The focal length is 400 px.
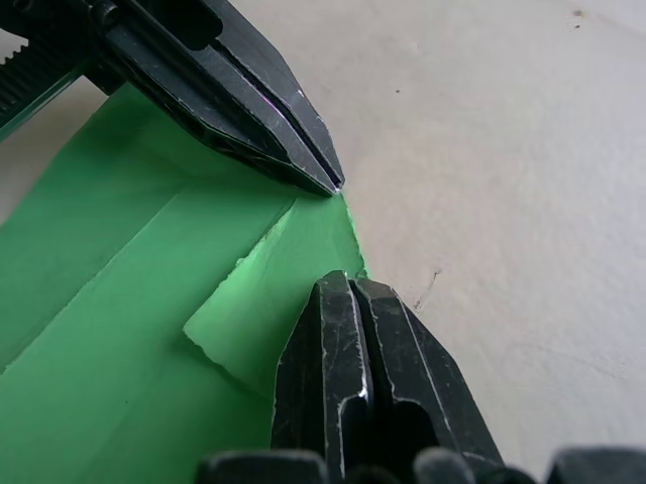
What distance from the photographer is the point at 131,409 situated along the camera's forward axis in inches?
3.55

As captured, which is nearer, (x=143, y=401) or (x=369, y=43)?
(x=143, y=401)

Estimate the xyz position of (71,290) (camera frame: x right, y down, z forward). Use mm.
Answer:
(-67, 14, 104)

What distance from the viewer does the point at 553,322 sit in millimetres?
98

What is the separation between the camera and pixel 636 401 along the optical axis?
0.088 metres

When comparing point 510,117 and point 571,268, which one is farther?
point 510,117

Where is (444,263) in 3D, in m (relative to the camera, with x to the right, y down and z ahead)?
(0.034, 0.007, 0.108)

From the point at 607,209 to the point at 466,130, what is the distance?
0.048 meters

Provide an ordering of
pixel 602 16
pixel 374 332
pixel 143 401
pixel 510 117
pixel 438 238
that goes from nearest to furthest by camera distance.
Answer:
1. pixel 374 332
2. pixel 143 401
3. pixel 438 238
4. pixel 510 117
5. pixel 602 16

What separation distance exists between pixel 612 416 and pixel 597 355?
0.014 metres

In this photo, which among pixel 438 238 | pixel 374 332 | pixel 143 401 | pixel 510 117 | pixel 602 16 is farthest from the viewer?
pixel 602 16

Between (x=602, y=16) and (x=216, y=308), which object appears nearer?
(x=216, y=308)

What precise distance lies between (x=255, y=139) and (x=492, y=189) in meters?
0.072

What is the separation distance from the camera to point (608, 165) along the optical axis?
0.121 metres

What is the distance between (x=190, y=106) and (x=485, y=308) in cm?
9.2

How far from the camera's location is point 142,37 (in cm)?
10.1

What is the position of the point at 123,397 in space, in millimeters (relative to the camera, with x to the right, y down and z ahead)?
(-47, 37, 92)

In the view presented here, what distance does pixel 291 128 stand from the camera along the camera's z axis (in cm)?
10.8

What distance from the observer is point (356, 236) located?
114 mm

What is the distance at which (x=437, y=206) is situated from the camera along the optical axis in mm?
117

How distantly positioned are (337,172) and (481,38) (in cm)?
9.1

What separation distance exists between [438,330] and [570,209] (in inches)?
2.22

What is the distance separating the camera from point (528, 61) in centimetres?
14.6
